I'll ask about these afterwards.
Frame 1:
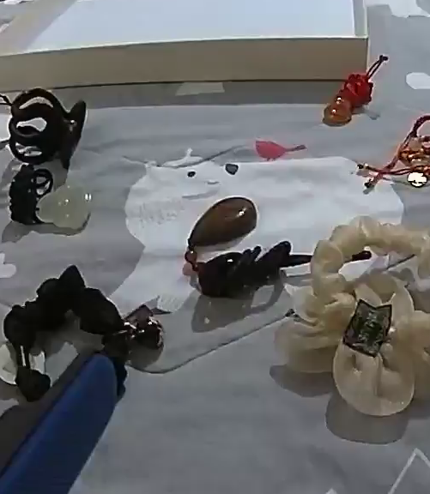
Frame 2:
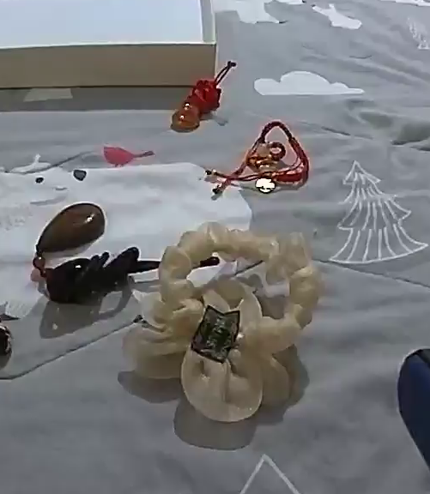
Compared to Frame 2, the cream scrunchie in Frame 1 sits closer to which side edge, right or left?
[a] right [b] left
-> a
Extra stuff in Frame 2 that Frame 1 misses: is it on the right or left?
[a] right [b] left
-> a
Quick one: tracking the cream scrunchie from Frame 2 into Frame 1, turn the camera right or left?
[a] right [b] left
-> a
